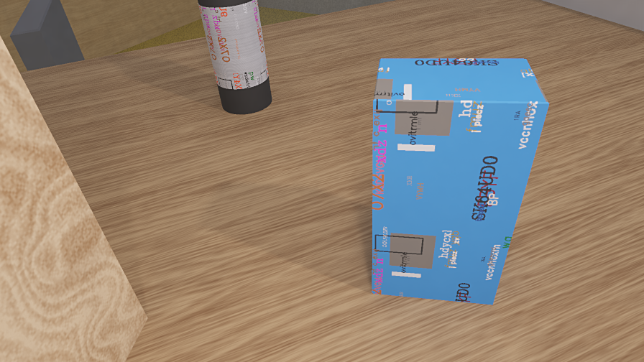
Q: Now find how far the box located at (450, 172) is from point (381, 267).
A. 10.4 cm B. 19.6 cm
A: A
Q: Now find how far point (259, 21) is from point (420, 149).
A. 97.4 cm B. 39.4 cm C. 61.9 cm
A: B
Q: Now find how far point (573, 1) is from point (517, 289).
A. 78.5 cm B. 52.6 cm
A: A
